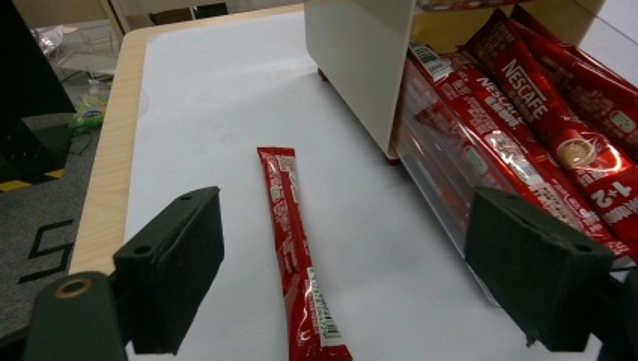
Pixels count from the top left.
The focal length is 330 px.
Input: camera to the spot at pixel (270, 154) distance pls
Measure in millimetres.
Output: 222
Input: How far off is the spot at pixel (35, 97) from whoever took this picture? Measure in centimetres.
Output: 114.3
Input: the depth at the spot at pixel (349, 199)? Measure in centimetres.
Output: 20.4
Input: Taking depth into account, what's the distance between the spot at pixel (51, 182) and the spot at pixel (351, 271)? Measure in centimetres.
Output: 132.9
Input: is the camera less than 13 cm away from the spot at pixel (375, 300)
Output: No
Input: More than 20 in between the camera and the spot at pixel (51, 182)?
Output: Yes
